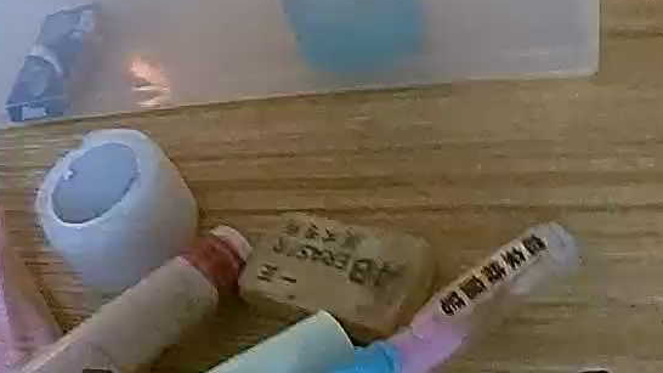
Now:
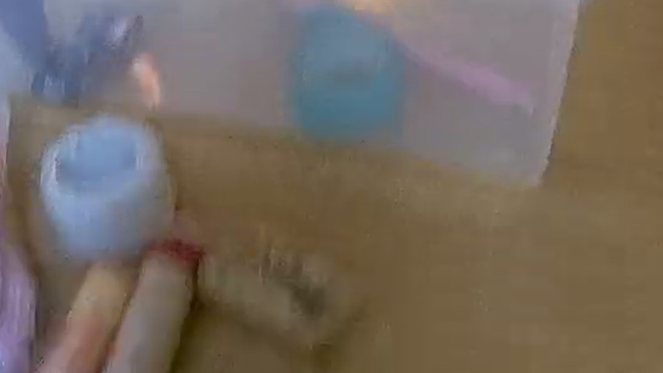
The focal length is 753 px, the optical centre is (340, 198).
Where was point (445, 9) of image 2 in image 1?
out of view
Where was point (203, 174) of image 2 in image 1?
[220, 164]
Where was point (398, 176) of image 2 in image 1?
[437, 106]
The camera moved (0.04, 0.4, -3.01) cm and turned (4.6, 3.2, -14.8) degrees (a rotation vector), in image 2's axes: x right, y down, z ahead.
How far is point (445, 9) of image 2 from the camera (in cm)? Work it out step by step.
In image 1: out of view, so can't triangulate
Depth ≈ 19.2 cm
